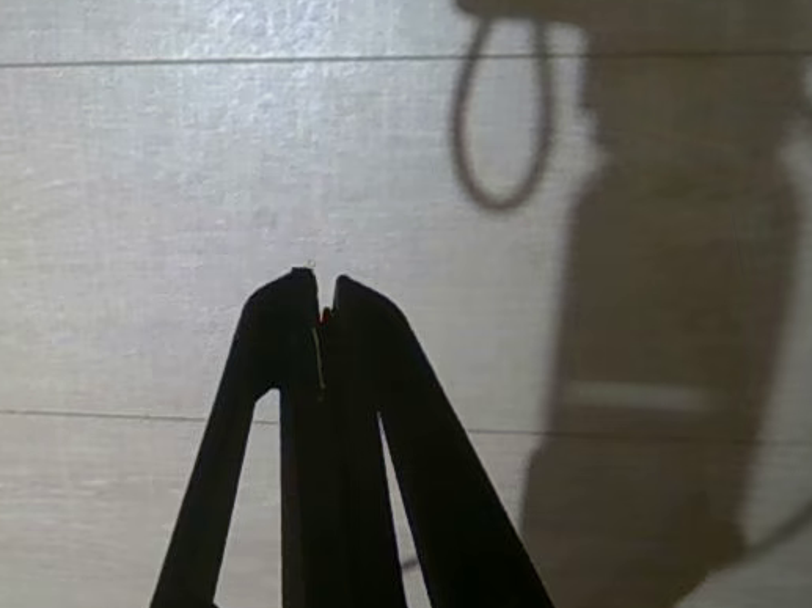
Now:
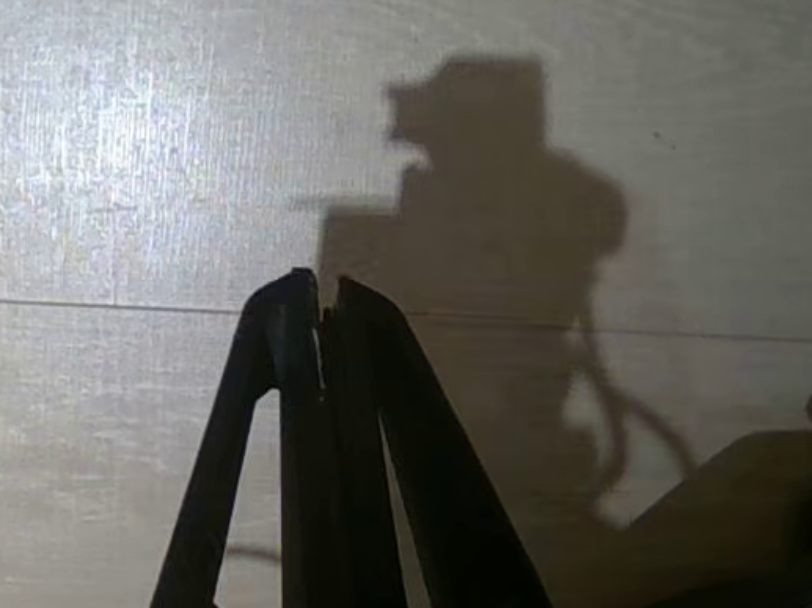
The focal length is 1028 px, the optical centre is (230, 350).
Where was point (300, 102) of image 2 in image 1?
[491, 236]
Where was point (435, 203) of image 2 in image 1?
[633, 328]
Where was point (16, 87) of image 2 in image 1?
[204, 230]
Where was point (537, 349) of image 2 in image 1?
[738, 461]
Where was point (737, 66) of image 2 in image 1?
out of view
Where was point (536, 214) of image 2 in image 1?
[743, 336]
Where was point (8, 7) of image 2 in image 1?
[191, 156]
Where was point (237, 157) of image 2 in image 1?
[426, 289]
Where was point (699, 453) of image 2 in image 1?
out of view
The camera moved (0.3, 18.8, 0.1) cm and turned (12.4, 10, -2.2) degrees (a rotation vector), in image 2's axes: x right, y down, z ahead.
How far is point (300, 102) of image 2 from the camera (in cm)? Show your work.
Same point in image 1: (491, 236)
Lens distortion: small
Corrected for the turn = (491, 236) rotated by (-12.4, -10, 2.2) degrees = (306, 466)
Disparity in y = 466 - 102 = 364 px
Pixels from centre = 466 - 350 = 116 px
Depth = (focal length * move down - pixels from centre * move ahead) / disparity = (1028 * 18.8 - 116 * 0.1) / 364 = (19326.4 - 11.6) / 364 = 19314.8 / 364 = 53.1 cm
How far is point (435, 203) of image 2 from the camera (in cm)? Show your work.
Same point in image 1: (633, 328)
Lens distortion: small
Corrected for the turn = (633, 328) rotated by (-12.4, -10, 2.2) degrees = (439, 561)
Disparity in y = 561 - 203 = 358 px
Pixels from centre = 561 - 350 = 211 px
Depth = (focal length * move down - pixels from centre * move ahead) / disparity = (1028 * 18.8 - 211 * 0.1) / 358 = (19326.4 - 21.1) / 358 = 19305.3 / 358 = 53.9 cm
